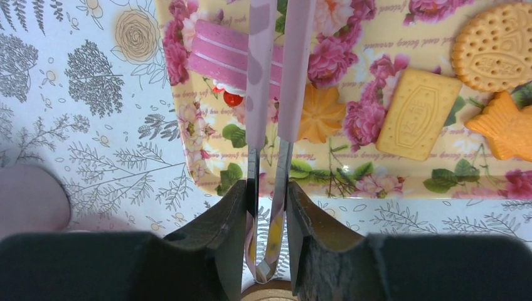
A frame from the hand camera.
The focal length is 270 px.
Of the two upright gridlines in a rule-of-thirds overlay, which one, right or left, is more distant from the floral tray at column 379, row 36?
left
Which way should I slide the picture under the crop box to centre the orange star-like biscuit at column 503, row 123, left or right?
left
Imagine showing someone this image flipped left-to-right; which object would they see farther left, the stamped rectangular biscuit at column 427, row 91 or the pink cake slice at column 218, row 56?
the stamped rectangular biscuit
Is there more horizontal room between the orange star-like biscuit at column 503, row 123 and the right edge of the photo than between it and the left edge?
no
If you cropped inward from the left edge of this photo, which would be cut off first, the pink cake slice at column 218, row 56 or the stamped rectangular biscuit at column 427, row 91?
the pink cake slice
